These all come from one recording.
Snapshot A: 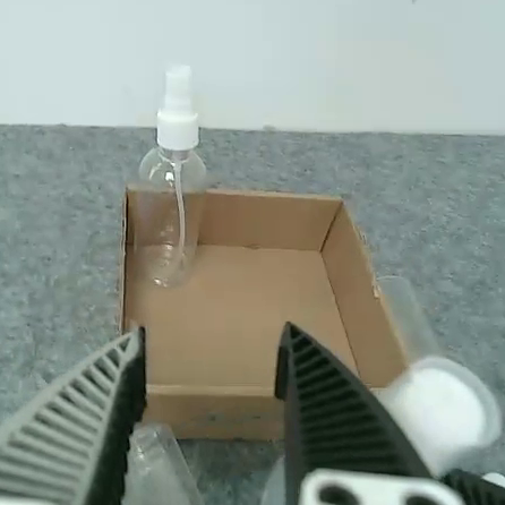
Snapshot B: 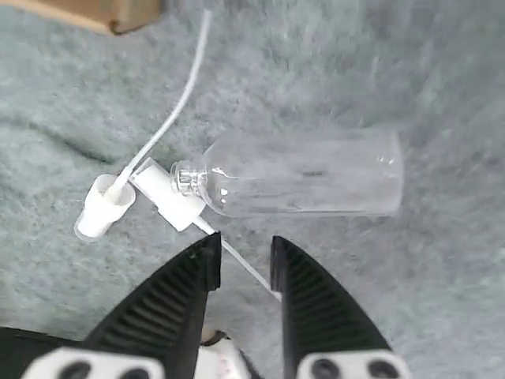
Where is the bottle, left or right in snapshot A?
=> left
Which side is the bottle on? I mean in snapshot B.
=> right
